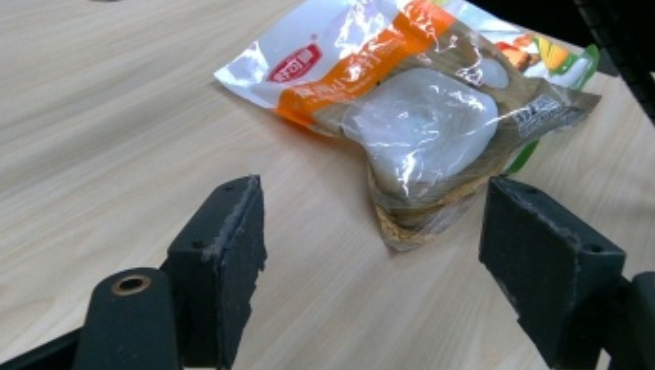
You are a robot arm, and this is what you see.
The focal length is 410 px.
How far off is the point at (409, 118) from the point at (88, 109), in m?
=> Roughly 0.214 m.
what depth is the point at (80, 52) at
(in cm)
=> Roughly 33.0 cm.
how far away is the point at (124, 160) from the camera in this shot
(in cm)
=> Roughly 25.1 cm.
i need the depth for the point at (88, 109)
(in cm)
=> Roughly 28.1 cm.
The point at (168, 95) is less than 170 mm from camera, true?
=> No.
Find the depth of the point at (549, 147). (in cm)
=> Roughly 28.4 cm.
